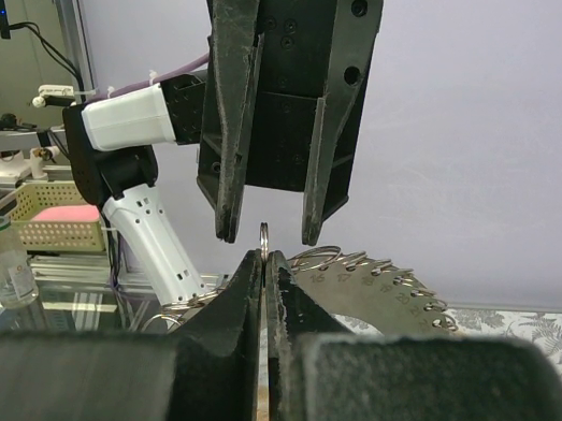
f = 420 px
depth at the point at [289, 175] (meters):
0.226
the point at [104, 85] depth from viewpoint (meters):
0.695
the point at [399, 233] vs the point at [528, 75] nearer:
point at [528, 75]
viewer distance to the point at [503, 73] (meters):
0.659
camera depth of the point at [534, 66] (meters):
0.651
